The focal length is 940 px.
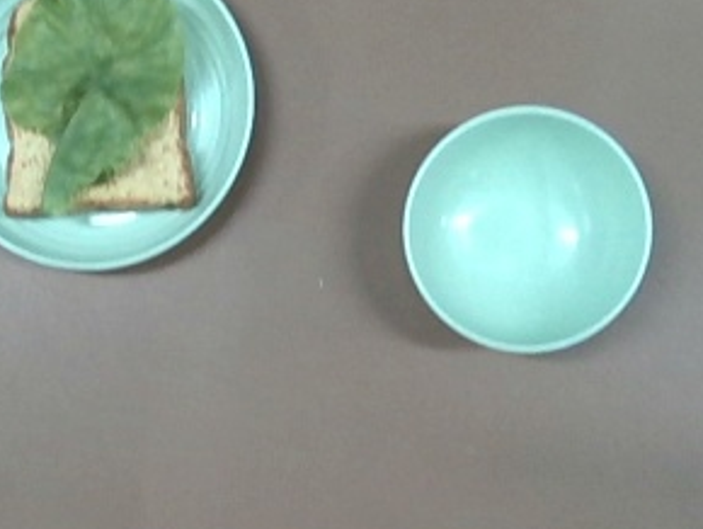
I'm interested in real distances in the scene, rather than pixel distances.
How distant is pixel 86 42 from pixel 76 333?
0.574 feet

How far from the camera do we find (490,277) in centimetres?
57.1

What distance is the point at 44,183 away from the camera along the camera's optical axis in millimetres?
549

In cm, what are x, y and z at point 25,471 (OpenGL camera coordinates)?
(-20.4, -12.9, -56.4)

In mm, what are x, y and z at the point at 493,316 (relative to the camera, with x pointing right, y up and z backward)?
(81, -31, -557)

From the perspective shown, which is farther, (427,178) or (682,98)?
(682,98)

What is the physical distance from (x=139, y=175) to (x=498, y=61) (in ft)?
0.747

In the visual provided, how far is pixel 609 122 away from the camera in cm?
59.1

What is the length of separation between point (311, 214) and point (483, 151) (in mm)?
108

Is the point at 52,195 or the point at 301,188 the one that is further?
the point at 301,188

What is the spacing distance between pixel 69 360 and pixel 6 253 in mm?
78

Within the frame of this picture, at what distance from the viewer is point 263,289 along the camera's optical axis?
577 mm

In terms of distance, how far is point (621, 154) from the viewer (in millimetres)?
541

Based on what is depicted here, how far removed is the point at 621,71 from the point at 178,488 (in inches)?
14.58

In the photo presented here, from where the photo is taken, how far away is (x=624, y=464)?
0.576 metres

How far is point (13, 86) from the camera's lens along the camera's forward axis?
55.2 centimetres

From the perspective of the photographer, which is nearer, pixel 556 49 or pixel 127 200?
pixel 127 200

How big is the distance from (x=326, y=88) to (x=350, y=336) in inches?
5.99

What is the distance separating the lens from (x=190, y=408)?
570 mm

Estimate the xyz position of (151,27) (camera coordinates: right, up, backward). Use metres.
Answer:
(-0.118, 0.139, -0.556)

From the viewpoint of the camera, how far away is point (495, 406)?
1.892ft
